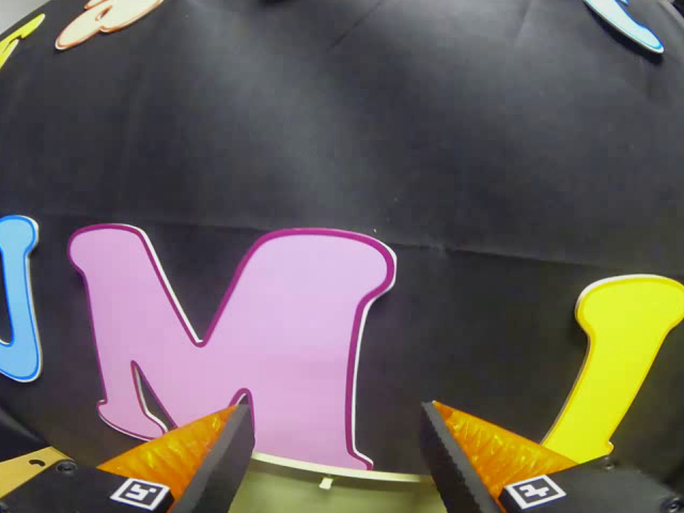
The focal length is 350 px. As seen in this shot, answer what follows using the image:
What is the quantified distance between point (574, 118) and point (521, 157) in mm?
82

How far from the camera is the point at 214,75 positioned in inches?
10.59

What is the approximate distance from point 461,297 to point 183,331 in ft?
0.769

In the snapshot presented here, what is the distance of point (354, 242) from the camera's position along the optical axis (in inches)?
10.03

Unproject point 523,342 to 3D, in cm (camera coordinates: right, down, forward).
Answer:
(14.8, 7.8, 24.3)

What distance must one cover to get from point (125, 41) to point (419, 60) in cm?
36.4

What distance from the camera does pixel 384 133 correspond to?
25.3 centimetres

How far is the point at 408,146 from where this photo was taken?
251 millimetres

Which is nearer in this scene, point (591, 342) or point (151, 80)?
point (591, 342)

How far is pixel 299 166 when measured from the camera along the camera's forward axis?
26.1 cm

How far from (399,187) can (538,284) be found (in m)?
0.140

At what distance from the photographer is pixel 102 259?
280 millimetres

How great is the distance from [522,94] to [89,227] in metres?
0.436

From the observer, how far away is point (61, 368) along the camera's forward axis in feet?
0.992

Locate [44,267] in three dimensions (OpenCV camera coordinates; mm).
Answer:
(-353, 13, 292)

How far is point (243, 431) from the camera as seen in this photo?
0.411ft

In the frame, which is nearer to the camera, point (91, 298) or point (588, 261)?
point (588, 261)

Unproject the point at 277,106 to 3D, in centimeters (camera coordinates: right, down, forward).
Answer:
(-5.4, -14.5, 26.2)

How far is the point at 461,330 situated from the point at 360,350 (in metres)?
0.080

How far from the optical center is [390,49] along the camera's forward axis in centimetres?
25.0

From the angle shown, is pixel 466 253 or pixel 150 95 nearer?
pixel 466 253
